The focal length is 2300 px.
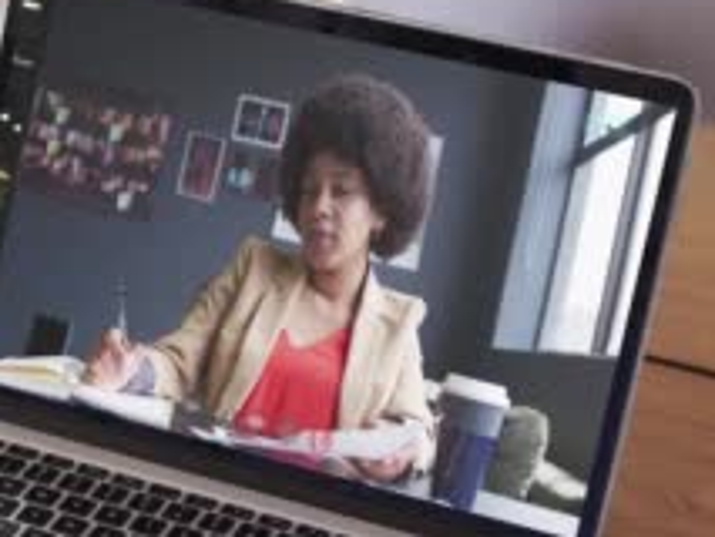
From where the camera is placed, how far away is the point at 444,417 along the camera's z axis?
1122 millimetres

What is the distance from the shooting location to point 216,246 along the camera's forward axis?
3.75 ft

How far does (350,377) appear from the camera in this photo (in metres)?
1.13

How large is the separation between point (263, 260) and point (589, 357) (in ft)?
0.54

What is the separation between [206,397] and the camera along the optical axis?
1142 millimetres

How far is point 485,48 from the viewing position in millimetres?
1138

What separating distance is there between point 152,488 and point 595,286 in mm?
235

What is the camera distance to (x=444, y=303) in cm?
112

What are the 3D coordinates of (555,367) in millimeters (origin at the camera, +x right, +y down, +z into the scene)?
(94, 48, 1117)

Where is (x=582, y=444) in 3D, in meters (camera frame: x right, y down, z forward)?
(0.11, 0.08, 1.11)

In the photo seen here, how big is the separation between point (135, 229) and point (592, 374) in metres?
0.24

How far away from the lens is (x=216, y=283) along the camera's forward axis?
114cm

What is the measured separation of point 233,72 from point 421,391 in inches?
7.4

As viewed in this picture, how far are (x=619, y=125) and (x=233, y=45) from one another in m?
0.20

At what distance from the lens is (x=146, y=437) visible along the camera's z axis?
1.15m

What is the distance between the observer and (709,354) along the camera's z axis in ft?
4.34

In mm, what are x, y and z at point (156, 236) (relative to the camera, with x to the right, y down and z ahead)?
(-101, -16, 1154)

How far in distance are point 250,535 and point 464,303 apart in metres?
0.15
